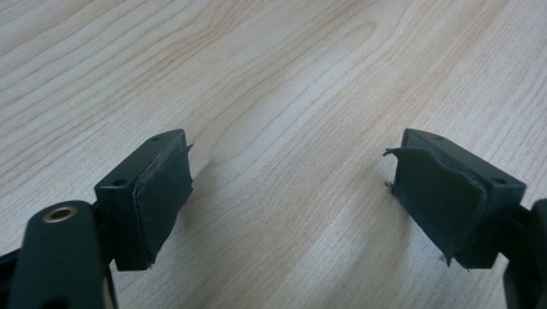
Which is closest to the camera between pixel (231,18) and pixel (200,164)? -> Pixel (200,164)
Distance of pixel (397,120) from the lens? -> Roughly 11.7 centimetres
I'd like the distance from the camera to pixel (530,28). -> Roughly 13.8 centimetres
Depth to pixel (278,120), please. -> Roughly 11.7 centimetres
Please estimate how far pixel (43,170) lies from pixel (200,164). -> Roughly 6.2 centimetres
